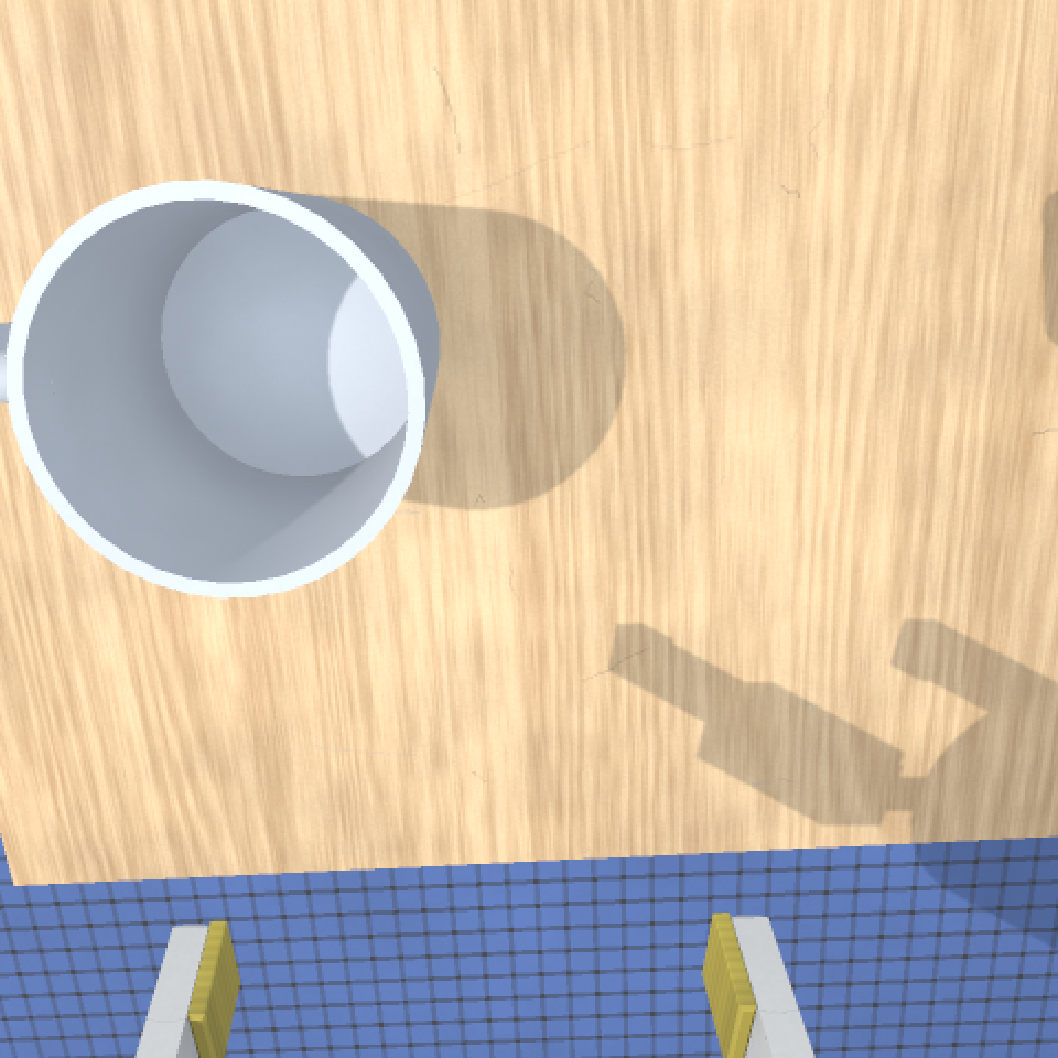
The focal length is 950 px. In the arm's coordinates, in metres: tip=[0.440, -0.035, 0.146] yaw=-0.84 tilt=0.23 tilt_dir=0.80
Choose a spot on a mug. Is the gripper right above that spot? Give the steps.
Mug: at (210, 382)
Going straight down, the gripper lands at: (470, 590)
Gap right in the picture ≈ -0.066 m
Gap up in the picture ≈ 0.060 m
Picture right, in the arm's axes = (cos(yaw), sin(yaw)) = (cos(-0.84), sin(-0.84)) = (0.667, -0.745)
Picture up, in the arm's axes = (-sin(yaw), cos(yaw)) = (0.745, 0.667)
Move = gap right * picture right + gap up * picture up = -0.066 * (0.667, -0.745) + 0.060 * (0.745, 0.667) = (0.001, 0.089) m
Target = tip + move = (0.440, -0.035) + (0.001, 0.089) = (0.441, 0.054) m
Length of the move = sqrt(0.001^2 + 0.089^2) = 0.089 m
Lined up (within 0.02 m)? 0.089 >= 0.02, so no
